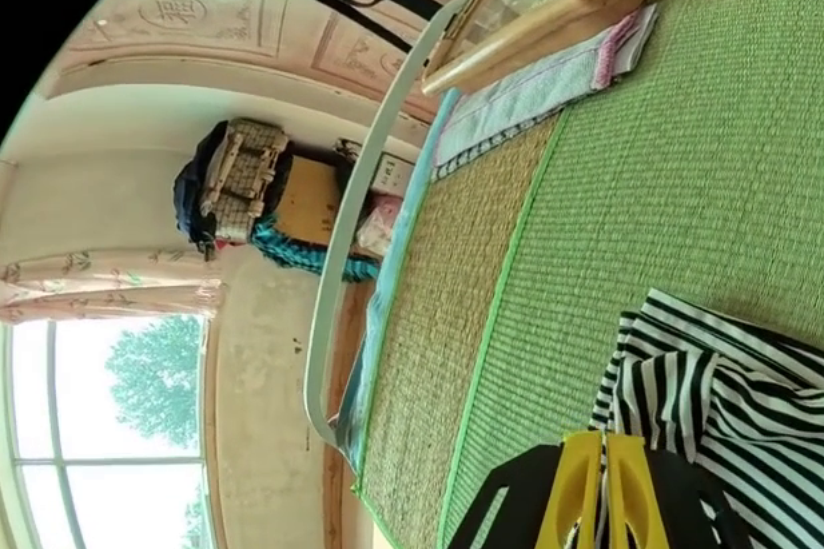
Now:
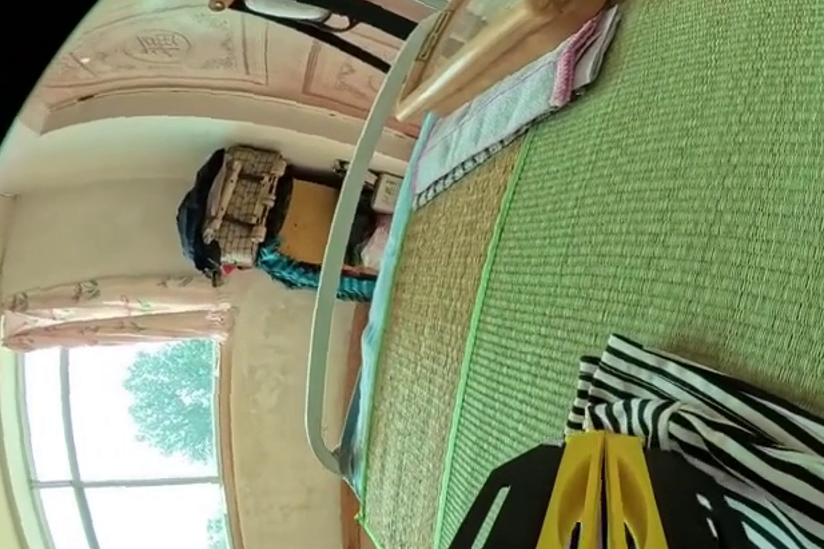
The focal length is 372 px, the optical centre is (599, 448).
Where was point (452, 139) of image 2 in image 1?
[481, 114]
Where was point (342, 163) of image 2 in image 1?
[344, 141]
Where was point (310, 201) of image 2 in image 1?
[309, 178]
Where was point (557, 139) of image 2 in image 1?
[594, 119]
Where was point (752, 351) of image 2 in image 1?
[782, 309]
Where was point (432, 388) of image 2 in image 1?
[447, 352]
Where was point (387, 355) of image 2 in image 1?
[397, 323]
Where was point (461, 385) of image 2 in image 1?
[482, 346]
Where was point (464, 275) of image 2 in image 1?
[488, 243]
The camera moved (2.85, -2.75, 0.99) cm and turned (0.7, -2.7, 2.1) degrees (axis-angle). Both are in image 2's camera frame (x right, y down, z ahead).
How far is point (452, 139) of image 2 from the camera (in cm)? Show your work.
Same point in image 1: (481, 114)
Lens distortion: too large to triangulate
Estimated depth ≈ 32.5 cm
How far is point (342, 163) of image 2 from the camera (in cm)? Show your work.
Same point in image 1: (344, 141)
Lens distortion: too large to triangulate
Estimated depth ≈ 125.9 cm
